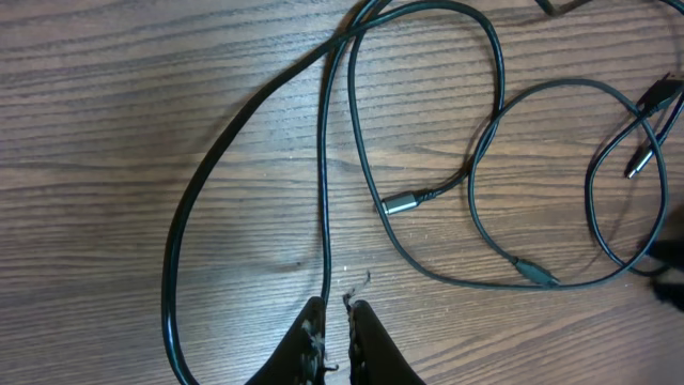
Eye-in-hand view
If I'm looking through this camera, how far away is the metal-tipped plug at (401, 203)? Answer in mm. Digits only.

243

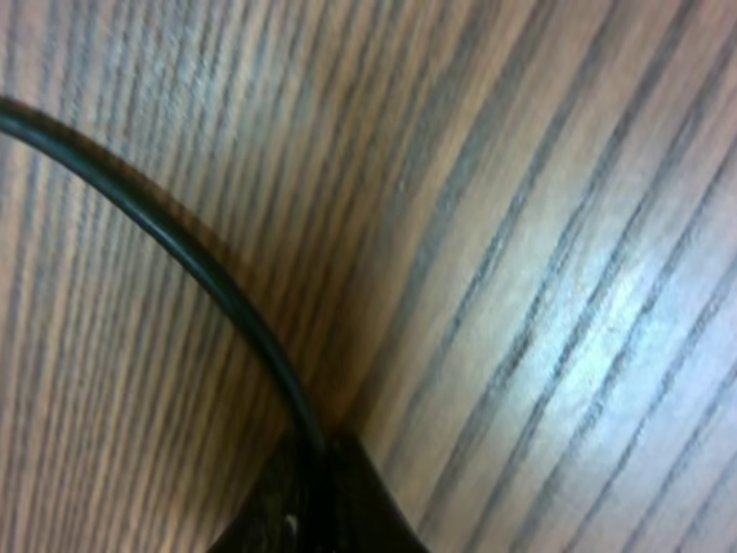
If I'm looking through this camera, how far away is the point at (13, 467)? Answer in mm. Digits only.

95

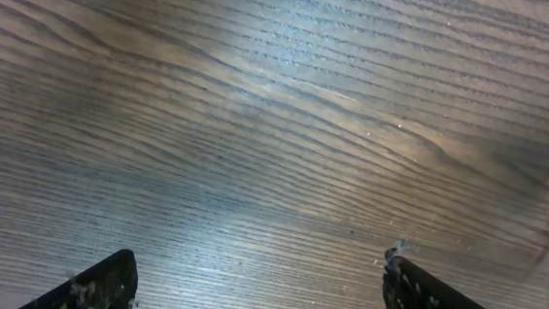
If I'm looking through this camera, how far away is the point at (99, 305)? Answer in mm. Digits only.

73

